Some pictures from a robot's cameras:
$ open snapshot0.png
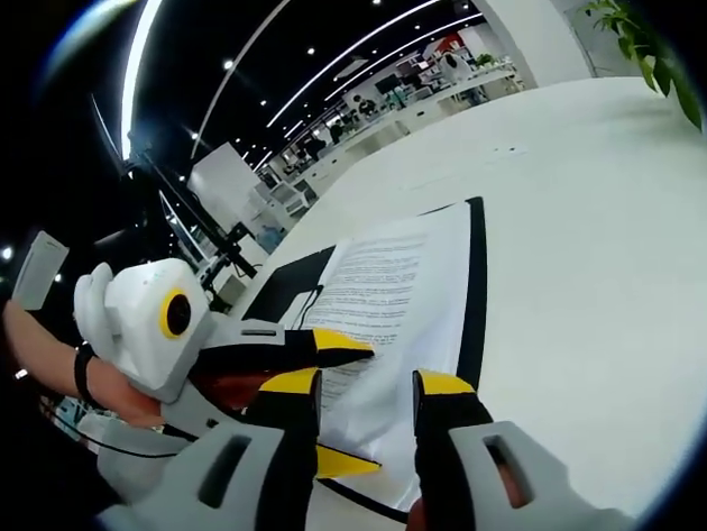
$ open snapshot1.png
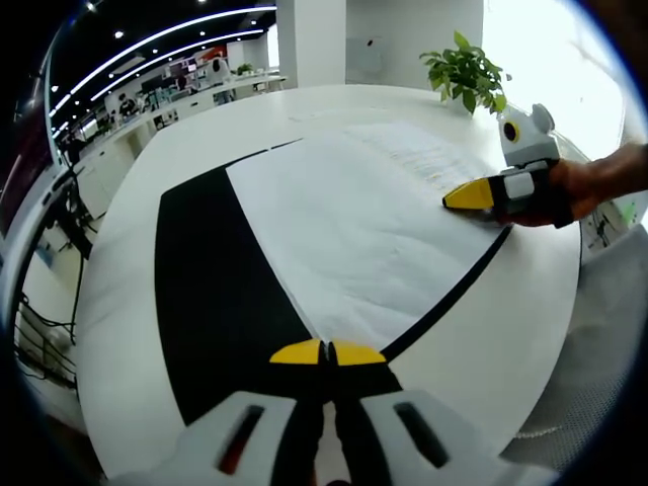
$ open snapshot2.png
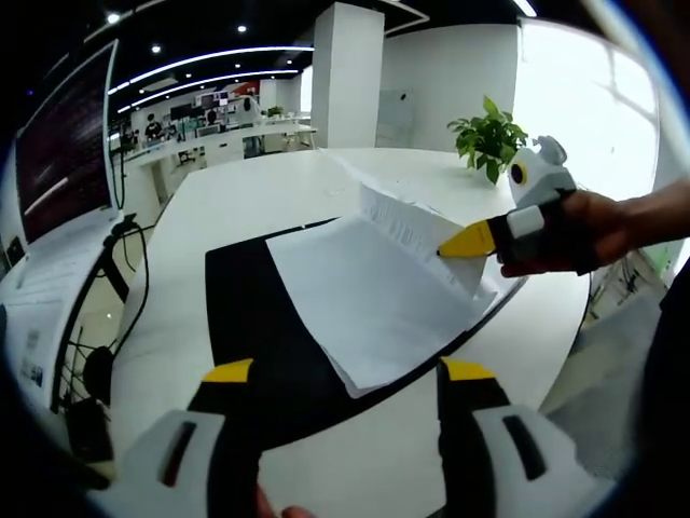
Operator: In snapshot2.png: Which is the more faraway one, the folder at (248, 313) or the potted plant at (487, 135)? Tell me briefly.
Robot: Probably the potted plant.
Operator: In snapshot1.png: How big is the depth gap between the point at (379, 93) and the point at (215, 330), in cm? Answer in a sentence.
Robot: My estimate is 60.2 centimetres.
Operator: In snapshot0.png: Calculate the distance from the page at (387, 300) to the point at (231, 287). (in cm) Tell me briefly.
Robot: 191.1 centimetres or so.
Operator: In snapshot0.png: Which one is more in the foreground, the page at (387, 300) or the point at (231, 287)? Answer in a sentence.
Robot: The nearer one is the page at (387, 300).
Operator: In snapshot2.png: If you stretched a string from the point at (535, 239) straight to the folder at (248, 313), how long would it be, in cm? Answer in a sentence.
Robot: I get 31.3 centimetres.
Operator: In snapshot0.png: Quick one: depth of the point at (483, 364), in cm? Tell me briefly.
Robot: 12.6 centimetres, roughly.
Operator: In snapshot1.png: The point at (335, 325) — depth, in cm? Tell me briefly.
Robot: Estimated at 12.9 centimetres.
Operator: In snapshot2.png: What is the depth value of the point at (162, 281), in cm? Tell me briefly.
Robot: 27.7 centimetres.
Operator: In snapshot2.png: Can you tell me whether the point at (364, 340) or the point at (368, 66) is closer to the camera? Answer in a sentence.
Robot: The closer one is the point at (364, 340).
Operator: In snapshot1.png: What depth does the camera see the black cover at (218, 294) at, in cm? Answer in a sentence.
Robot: It's 14.6 centimetres away.
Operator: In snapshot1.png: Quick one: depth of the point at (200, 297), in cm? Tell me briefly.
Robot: Somewhere near 14.3 centimetres.
